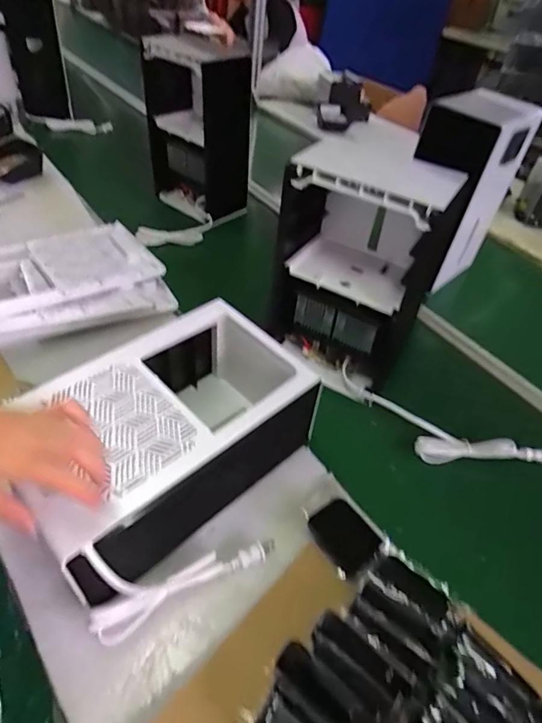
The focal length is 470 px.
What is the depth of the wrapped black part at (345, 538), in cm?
56.0
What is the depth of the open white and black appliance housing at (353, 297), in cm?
73.0
